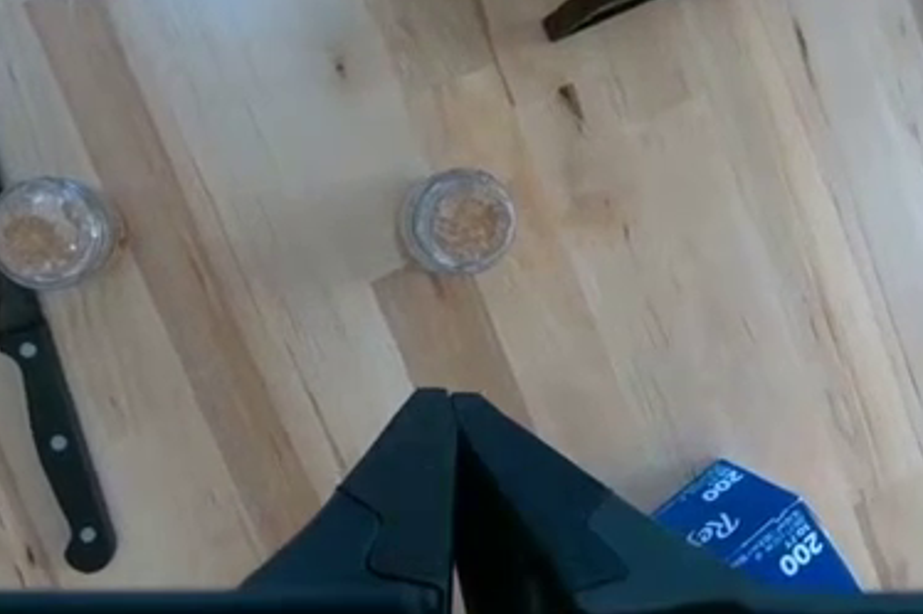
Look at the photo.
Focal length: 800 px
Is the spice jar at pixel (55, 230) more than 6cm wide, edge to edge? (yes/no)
No

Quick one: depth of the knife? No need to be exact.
Estimated at 32cm.

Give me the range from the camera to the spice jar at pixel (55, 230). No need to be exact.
The depth is 27cm.

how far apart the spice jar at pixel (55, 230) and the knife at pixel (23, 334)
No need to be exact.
I get 7cm.

